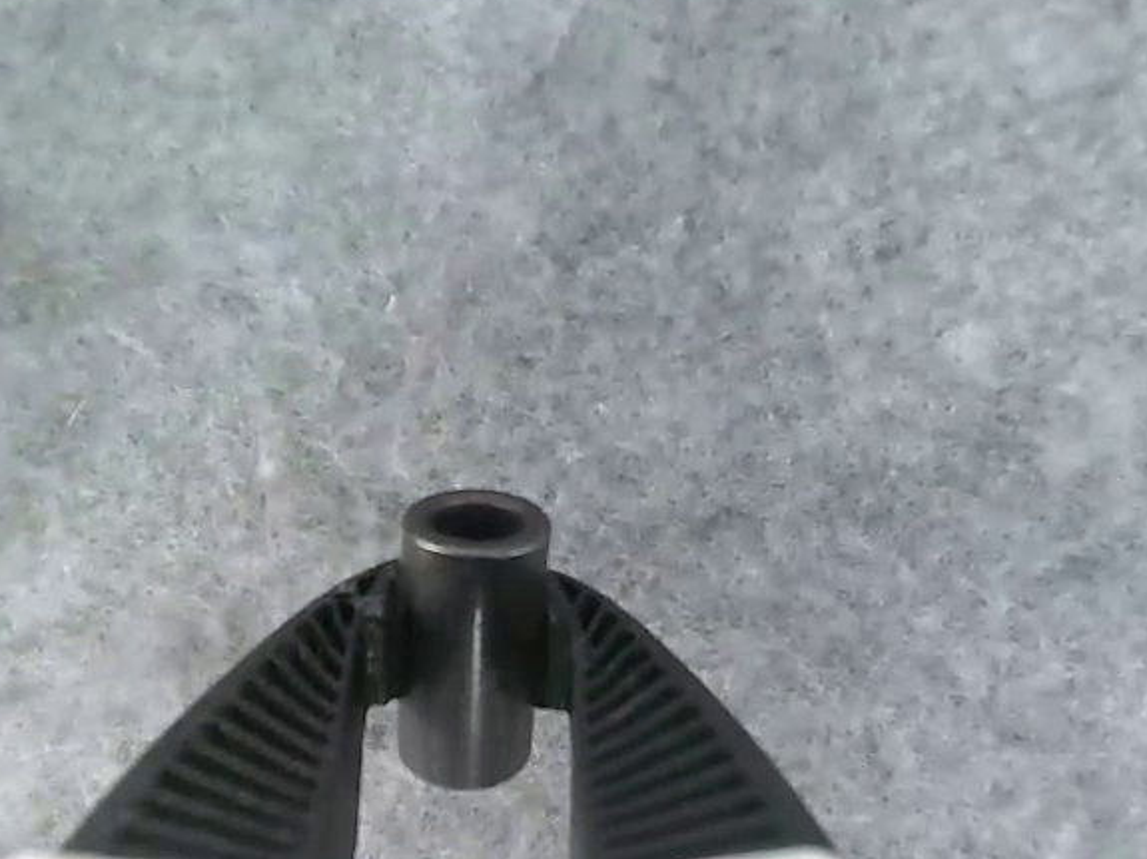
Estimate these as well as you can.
What's the camera's distance to the dark metal sleeve @ (473, 557), in cm? Roughly is fine. Answer in a sentence.
The dark metal sleeve @ (473, 557) sits about 11 cm away.

How long is the dark metal sleeve @ (473, 557) in reality, in cm? Roughly is fine. Answer in a sentence.
It's about 4 cm long.

